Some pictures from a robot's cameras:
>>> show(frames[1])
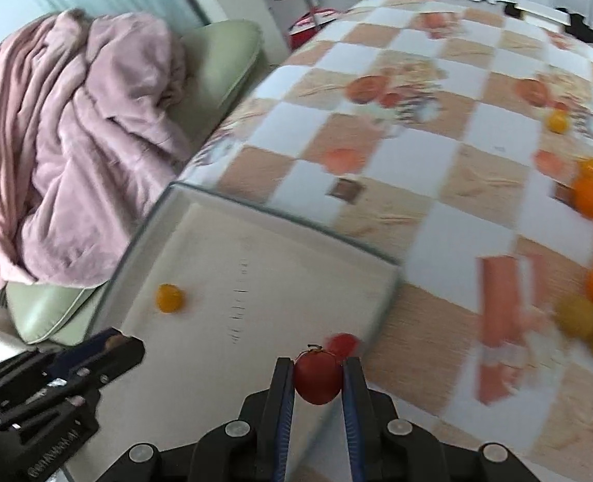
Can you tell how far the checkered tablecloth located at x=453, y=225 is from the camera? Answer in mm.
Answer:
199 mm
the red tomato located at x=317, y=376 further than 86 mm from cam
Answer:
Yes
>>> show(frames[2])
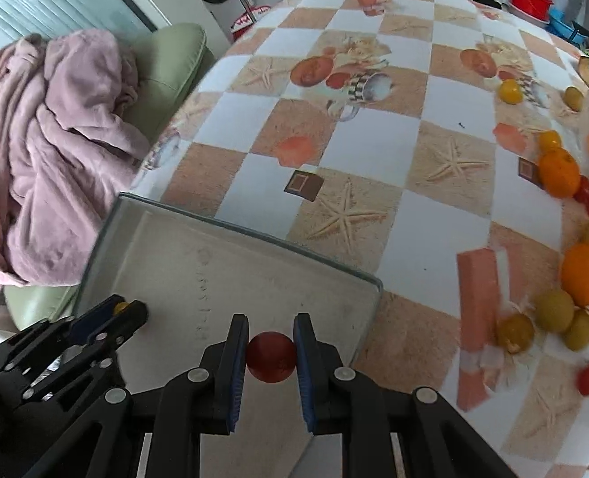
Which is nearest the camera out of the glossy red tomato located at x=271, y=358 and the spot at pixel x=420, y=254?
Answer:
The glossy red tomato located at x=271, y=358
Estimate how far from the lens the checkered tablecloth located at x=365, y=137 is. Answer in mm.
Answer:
190 mm
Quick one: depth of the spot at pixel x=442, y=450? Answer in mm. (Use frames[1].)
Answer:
55 mm
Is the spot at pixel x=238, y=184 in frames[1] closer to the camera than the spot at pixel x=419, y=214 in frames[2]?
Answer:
No
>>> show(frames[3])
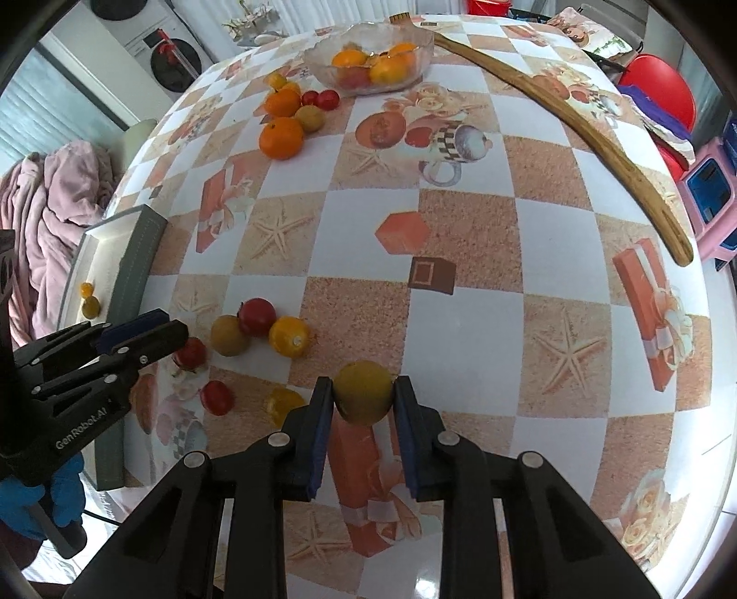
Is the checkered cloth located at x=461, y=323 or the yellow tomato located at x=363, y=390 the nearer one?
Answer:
The yellow tomato
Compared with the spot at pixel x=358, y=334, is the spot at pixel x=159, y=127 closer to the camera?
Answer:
No
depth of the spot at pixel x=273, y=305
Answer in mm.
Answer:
174 mm
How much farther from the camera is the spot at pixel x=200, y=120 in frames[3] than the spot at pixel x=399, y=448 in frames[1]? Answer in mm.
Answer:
235 mm
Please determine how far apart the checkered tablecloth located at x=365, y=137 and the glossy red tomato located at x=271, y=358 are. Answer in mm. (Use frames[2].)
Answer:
163 mm
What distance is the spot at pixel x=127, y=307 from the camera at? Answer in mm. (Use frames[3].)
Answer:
199 mm
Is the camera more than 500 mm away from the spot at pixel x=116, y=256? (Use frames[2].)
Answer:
No
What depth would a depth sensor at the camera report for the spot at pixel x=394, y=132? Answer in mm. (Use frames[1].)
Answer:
257 mm
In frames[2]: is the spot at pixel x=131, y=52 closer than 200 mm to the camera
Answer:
No
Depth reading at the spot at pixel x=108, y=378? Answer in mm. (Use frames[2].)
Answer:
95 mm
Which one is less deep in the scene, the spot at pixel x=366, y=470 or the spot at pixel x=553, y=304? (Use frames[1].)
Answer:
The spot at pixel x=366, y=470
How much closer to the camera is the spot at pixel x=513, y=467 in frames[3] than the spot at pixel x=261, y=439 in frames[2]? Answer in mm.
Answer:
71 mm
